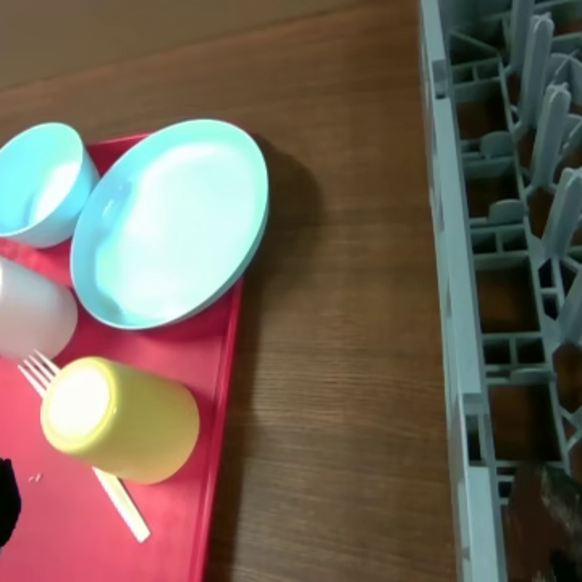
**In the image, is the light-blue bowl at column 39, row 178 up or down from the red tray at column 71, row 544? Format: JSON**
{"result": "up"}

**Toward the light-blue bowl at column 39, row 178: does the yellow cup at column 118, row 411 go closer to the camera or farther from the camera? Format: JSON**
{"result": "farther"}

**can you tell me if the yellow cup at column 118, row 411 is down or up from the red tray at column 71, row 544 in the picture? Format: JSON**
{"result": "up"}

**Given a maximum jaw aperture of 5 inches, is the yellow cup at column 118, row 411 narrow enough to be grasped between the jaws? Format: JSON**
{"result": true}

